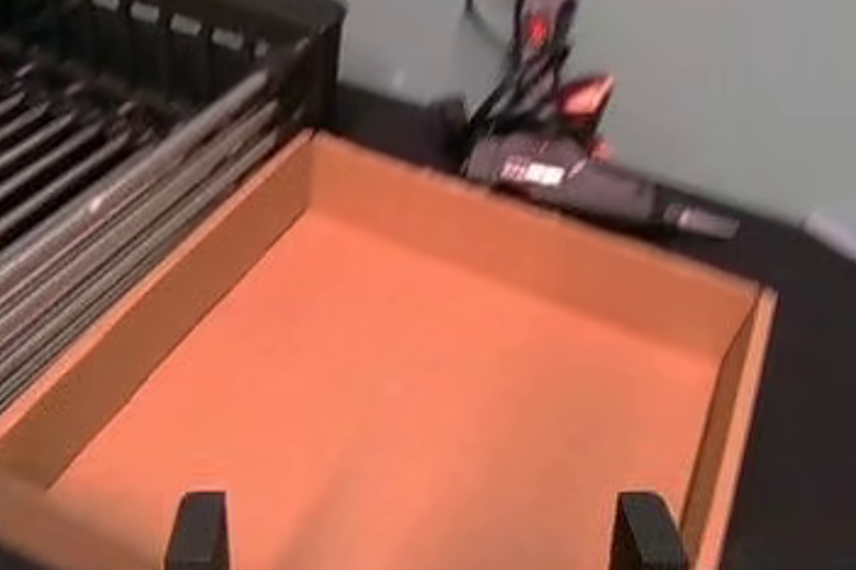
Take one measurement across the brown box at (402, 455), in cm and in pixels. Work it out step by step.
Physical size ~ 20.2 cm
Edge pixels: (77, 344), (716, 563)
Apparent size = sqrt((716 - 77)**2 + (563 - 344)**2) = 675 px
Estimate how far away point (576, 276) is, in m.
0.390
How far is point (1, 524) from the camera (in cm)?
28.7
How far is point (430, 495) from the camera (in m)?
0.320
